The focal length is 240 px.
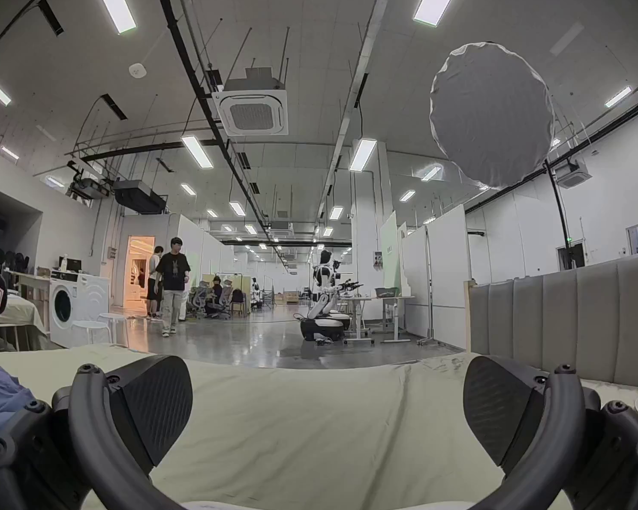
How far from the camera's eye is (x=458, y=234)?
264.2 cm

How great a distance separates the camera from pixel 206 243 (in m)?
7.540

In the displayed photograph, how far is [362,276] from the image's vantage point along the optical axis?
20.944 feet

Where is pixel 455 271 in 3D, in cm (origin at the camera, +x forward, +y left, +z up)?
(271.5, -168.7, -21.2)

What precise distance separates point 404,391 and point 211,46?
18.916ft

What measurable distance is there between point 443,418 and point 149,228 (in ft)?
27.669

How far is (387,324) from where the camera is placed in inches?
201.68

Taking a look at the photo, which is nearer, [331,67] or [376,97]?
[331,67]

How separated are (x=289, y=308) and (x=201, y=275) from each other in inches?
118.49

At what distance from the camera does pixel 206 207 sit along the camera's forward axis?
27.148 feet

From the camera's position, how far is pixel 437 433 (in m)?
0.410

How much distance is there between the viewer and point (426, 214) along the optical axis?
28.687ft

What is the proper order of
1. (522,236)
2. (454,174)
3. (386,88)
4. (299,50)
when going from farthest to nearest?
(454,174)
(522,236)
(386,88)
(299,50)

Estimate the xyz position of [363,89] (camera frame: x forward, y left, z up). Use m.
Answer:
(4.686, -0.998, 3.777)

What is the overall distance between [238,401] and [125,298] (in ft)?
26.413

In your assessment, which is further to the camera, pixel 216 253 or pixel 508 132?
pixel 216 253

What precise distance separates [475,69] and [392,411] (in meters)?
1.583

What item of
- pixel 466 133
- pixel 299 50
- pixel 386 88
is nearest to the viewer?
pixel 466 133

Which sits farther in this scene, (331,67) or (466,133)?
(331,67)

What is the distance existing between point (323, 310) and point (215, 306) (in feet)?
12.298

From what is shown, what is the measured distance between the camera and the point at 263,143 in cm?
686.8

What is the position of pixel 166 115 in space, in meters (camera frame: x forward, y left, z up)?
(4.991, 4.138, 3.686)

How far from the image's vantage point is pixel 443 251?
3029mm
